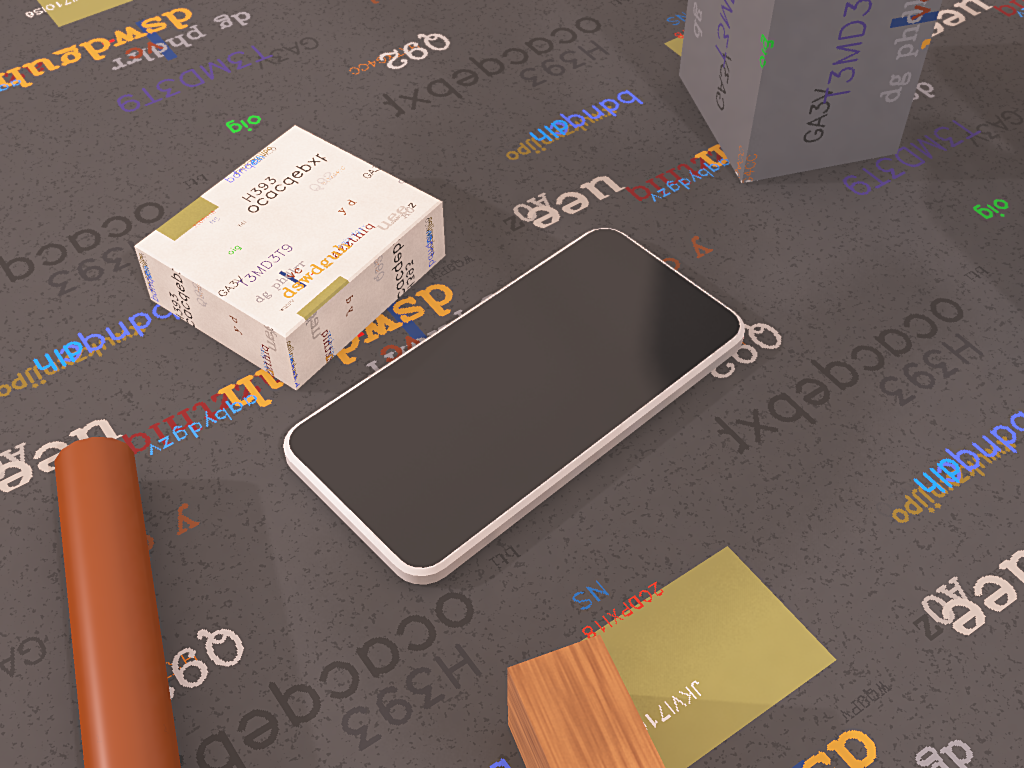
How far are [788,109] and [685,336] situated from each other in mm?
107

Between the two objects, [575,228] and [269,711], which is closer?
[269,711]

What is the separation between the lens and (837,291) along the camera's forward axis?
1.578 ft

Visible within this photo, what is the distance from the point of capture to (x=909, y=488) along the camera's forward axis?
16.68 inches

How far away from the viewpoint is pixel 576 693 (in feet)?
1.11

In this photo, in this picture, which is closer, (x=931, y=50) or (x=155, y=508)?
(x=155, y=508)

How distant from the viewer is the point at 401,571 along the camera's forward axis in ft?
1.30

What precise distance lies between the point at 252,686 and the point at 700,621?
13.5cm

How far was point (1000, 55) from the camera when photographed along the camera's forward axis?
57.4 centimetres

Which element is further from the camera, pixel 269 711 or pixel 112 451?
pixel 112 451

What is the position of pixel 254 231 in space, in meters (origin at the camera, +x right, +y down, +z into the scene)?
(-0.092, -0.054, 0.460)

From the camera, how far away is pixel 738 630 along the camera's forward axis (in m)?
0.39

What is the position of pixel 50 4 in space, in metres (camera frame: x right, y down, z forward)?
(-0.215, -0.177, 0.599)

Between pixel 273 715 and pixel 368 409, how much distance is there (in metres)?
0.11

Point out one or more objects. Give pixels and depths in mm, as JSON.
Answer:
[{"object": "box", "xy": [293, 254], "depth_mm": 452}]

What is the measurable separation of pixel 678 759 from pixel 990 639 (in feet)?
0.34

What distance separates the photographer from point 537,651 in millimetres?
386

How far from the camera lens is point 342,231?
1.508 ft
